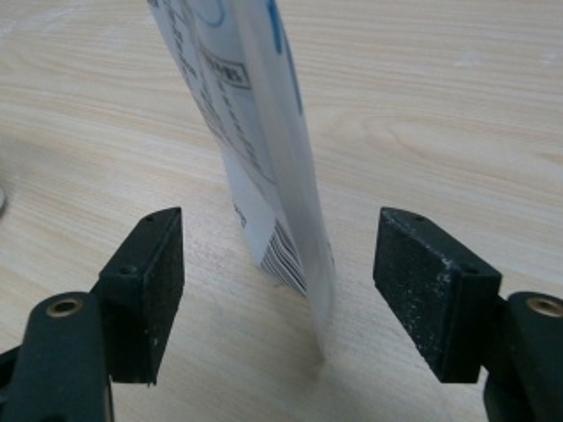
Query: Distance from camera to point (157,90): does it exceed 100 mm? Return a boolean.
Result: True
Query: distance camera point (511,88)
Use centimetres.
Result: Roughly 21.7 cm.
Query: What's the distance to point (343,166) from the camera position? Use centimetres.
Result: 19.0 cm.
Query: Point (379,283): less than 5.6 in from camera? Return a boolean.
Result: True
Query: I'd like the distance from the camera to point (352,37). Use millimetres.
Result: Approximately 265 mm.
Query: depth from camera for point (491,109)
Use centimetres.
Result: The camera is 20.7 cm from point (491,109).
